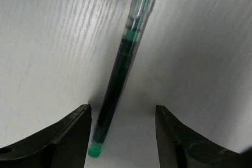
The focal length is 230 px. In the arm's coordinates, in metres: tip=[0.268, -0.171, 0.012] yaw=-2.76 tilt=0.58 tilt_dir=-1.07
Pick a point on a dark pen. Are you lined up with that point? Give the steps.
Dark pen: at (124, 66)
Where the gripper would land: (122, 108)
Error right in the picture ~ 0.001 m
Error up in the picture ~ 0.030 m
Picture right, in the arm's axes = (cos(yaw), sin(yaw)) = (cos(-2.76), sin(-2.76)) = (-0.928, -0.372)
Picture up, in the arm's axes = (-sin(yaw), cos(yaw)) = (0.372, -0.928)
Move = error right * picture right + error up * picture up = 0.001 * (-0.928, -0.372) + 0.030 * (0.372, -0.928) = (0.010, -0.028) m
New position = tip + move = (0.268, -0.171) + (0.010, -0.028) = (0.278, -0.199) m
Length of the move = sqrt(0.010**2 + (-0.028)**2) = 0.030 m
Lined up (within 0.02 m)? 0.030 >= 0.02, so no
